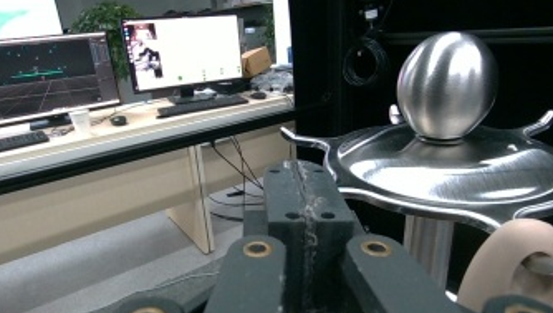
[INFO] distance from the wooden desk at 80,154 to point 494,45: 4 ft
[INFO] closest to lens, the wooden desk at 80,154 or point 62,290: The wooden desk at 80,154
[INFO] lens-to-point 494,45 distance: 3 ft
[INFO] point 156,149 depth (from camera): 3 ft
[INFO] point 72,284–point 288,85 distance: 5 ft
